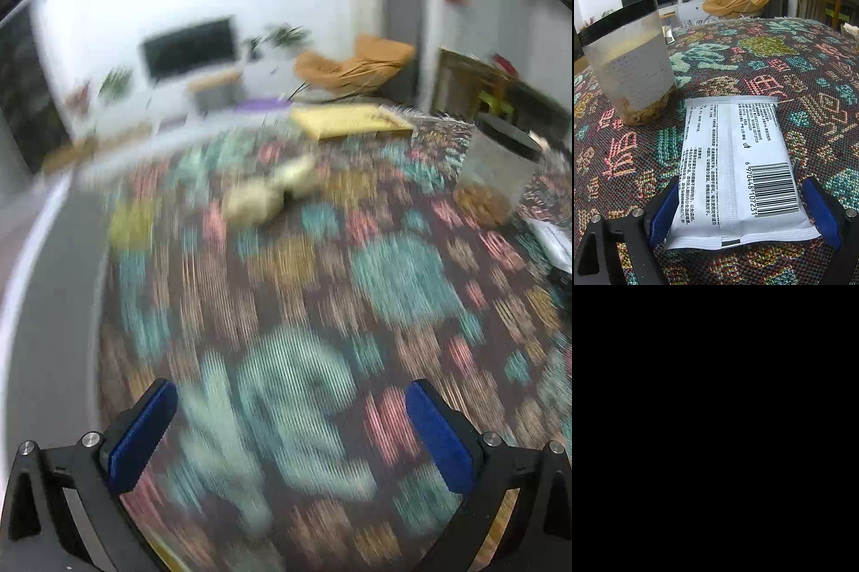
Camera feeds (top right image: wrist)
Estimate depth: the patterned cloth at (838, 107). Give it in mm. approx. 149 mm
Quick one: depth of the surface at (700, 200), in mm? approx. 109 mm
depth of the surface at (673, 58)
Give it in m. approx. 0.257 m
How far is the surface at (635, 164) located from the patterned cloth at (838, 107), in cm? approx. 22.4 cm
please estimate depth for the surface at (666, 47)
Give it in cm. approx. 14.5 cm
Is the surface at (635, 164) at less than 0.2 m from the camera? yes
